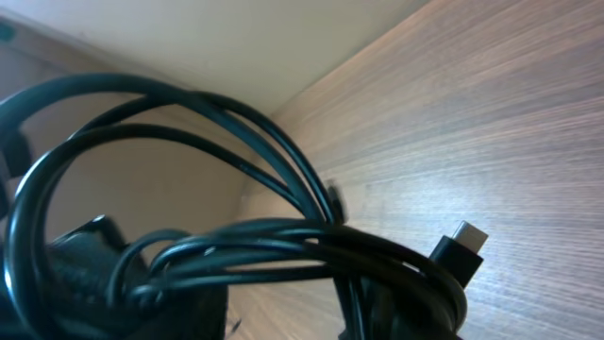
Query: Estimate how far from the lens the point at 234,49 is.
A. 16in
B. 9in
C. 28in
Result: C
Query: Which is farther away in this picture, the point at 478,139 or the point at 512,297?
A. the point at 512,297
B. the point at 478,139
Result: B
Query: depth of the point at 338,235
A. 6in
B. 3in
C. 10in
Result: B
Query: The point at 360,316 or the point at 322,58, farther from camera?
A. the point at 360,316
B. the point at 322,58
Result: B
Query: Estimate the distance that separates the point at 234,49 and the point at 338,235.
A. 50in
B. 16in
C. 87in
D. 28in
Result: D
